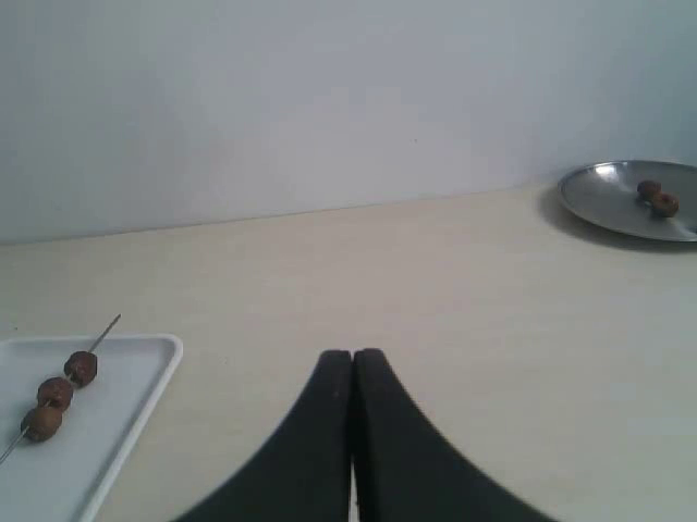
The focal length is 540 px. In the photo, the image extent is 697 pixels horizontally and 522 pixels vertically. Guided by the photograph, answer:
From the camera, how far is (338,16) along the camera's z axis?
0.574 m

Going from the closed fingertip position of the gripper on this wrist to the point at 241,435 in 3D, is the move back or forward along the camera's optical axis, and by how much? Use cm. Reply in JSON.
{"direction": "forward", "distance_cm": 25.6}

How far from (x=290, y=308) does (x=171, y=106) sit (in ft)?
0.971

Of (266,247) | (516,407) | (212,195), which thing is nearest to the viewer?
(516,407)

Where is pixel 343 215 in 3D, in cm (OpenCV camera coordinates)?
(-0.4, -3.0, 67.9)

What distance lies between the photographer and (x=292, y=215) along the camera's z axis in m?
0.696

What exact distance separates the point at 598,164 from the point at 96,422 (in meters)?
0.613

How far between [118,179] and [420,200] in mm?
384

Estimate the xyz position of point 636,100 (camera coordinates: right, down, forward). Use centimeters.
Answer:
(34.1, -16.4, 63.9)

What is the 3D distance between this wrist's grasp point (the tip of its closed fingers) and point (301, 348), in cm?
34.0

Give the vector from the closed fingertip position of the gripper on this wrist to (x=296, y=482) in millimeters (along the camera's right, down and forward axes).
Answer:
(-8, -3, -51)

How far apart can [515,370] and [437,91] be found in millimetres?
345

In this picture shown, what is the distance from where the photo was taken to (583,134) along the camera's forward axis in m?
0.660

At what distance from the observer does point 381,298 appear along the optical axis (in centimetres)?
50.7

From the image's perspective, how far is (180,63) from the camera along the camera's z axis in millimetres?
605

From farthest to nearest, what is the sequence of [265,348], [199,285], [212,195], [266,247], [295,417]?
1. [212,195]
2. [266,247]
3. [199,285]
4. [265,348]
5. [295,417]

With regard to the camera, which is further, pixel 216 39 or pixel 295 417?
pixel 216 39

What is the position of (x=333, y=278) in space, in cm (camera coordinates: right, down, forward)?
(-1.4, 4.0, 54.7)

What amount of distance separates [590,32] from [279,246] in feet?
1.376

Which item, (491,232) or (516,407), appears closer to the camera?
(516,407)

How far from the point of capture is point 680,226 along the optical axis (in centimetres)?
55.9

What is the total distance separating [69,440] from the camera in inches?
15.12

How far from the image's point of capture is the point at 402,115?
2.080 feet

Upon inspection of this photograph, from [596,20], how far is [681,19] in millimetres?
95

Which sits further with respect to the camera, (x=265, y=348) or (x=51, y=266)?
(x=51, y=266)

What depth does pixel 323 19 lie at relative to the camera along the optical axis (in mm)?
576

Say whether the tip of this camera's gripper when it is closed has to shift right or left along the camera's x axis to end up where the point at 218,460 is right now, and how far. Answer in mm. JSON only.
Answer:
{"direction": "left", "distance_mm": 87}
